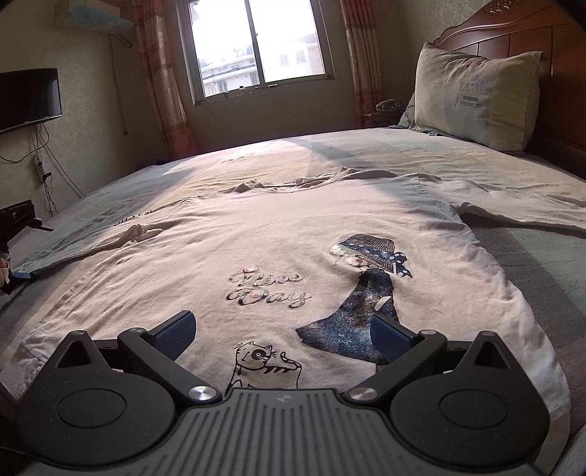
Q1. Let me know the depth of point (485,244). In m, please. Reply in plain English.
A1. Roughly 0.22 m.

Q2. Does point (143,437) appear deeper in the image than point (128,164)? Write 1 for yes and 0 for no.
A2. 0

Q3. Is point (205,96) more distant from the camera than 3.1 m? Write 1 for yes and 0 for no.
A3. 0

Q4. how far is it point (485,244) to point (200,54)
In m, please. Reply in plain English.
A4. They're about 3.05 m apart.

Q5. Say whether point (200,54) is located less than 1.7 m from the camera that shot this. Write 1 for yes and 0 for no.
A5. 0

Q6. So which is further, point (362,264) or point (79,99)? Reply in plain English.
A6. Point (79,99) sits farther back.

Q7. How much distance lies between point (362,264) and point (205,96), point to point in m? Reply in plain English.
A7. They're about 2.87 m apart.

